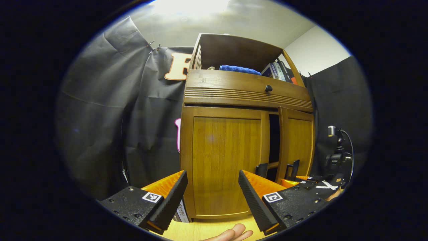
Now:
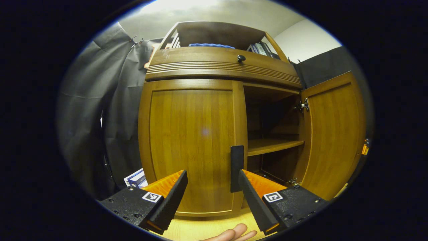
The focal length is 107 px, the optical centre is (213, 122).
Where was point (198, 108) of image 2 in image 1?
[235, 135]
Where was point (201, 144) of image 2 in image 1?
[235, 162]
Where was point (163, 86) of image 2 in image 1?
[204, 113]
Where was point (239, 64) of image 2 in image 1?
[266, 94]
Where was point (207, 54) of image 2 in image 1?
[239, 82]
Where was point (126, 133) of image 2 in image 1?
[147, 143]
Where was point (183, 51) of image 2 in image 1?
[217, 76]
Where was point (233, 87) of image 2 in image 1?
[262, 117]
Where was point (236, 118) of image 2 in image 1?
[262, 142]
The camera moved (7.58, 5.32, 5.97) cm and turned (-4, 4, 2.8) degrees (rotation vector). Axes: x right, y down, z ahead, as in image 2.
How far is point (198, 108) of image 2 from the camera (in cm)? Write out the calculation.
In image 1: (235, 135)
Lens distortion: small
Without the rotation = (235, 135) rotated by (4, -4, -2.8) degrees = (228, 126)
Shift in x = 228 - 198 = 30 px
Pixels from centre = 228 - 213 = 15 px
Depth = (focal length * move right - pixels from centre * move ahead) / shift = (107 * 7.58 - 15 * 5.97) / 30 = (811.06 - 89.55) / 30 = 721.51 / 30 = 24.1 cm
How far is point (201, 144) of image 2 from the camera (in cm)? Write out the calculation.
In image 1: (235, 162)
Lens distortion: too large to triangulate
Depth ~ 23.4 cm
